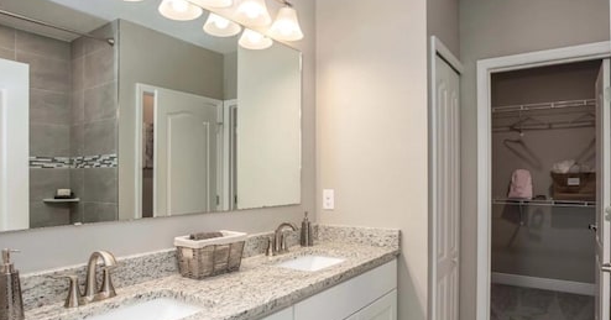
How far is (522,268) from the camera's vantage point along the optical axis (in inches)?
166

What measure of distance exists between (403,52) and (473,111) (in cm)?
81

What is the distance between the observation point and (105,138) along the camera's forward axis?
143 cm

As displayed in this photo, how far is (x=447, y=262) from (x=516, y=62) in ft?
4.52

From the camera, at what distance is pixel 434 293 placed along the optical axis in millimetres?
2075

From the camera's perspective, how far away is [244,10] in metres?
1.93

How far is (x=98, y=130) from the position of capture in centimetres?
141

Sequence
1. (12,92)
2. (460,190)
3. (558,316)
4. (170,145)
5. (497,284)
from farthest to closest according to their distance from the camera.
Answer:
(497,284)
(558,316)
(460,190)
(170,145)
(12,92)

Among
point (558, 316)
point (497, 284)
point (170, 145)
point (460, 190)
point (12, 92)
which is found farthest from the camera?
point (497, 284)

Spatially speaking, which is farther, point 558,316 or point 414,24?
point 558,316

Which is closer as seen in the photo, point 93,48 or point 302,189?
point 93,48

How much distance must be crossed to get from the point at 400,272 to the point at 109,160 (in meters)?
1.54

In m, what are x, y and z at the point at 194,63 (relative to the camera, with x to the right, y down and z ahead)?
(-0.50, -0.44, 1.81)

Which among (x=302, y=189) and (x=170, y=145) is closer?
(x=170, y=145)

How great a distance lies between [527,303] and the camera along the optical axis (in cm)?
364

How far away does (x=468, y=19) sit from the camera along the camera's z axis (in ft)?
8.76

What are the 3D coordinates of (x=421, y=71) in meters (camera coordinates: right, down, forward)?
(0.63, -0.48, 2.06)

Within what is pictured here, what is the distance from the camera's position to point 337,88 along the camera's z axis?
2369mm

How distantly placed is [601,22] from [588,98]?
78.6 inches

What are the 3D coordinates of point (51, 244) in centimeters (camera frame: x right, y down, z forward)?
(-80, 27, 126)

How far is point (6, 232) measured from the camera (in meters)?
1.17

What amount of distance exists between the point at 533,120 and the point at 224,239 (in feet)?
13.0

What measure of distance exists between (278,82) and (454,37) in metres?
1.26
